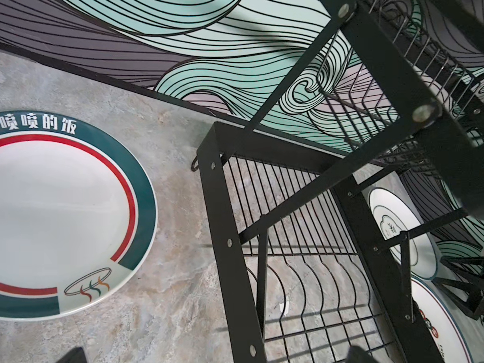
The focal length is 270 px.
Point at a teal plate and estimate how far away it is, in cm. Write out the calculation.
Pixel: (22, 223)
Edges: (22, 110), (22, 320)
Apparent size = 320 - 110 = 210 px
Real size ≈ 18.9 cm
Depth = focal length · real size / apparent size = 270 · 18.9 / 210 = 24.3 cm
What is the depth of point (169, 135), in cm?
38.4
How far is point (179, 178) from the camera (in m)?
0.355
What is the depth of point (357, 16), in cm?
18.3
